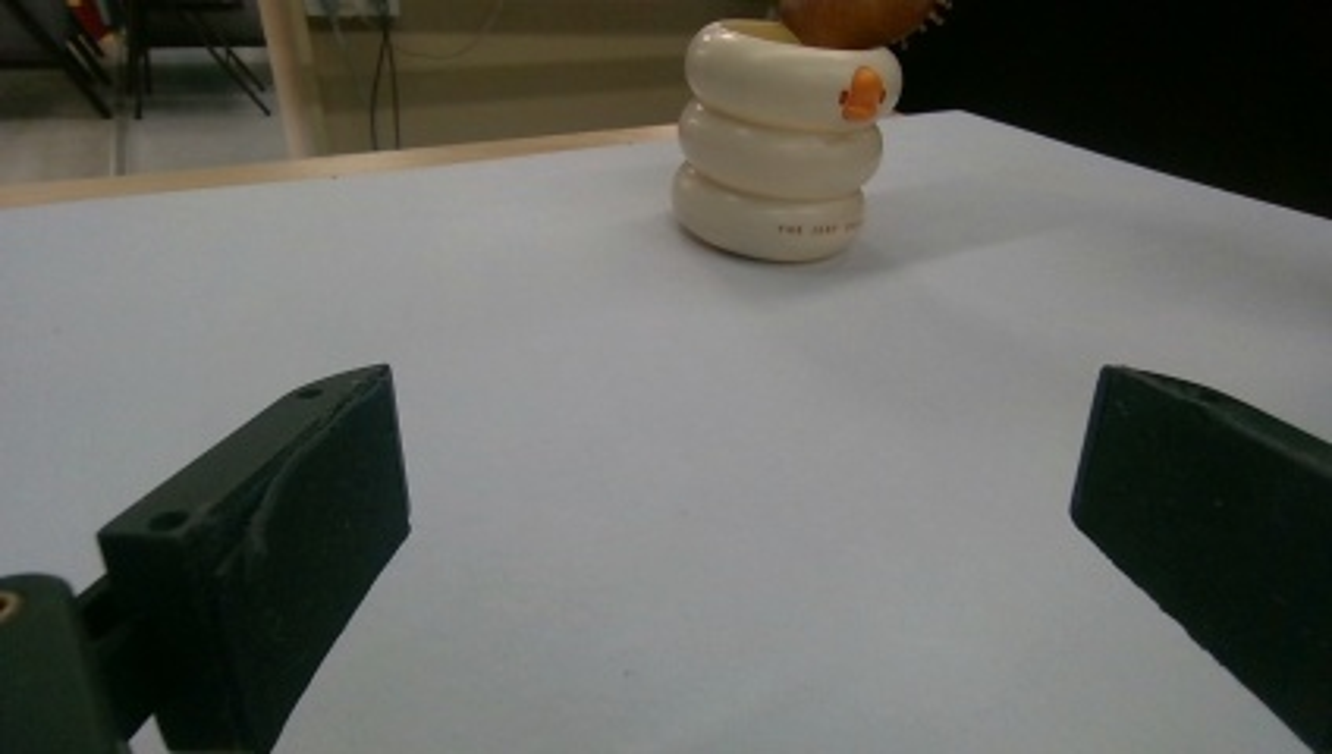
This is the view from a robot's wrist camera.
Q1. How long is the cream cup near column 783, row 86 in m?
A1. 0.099 m.

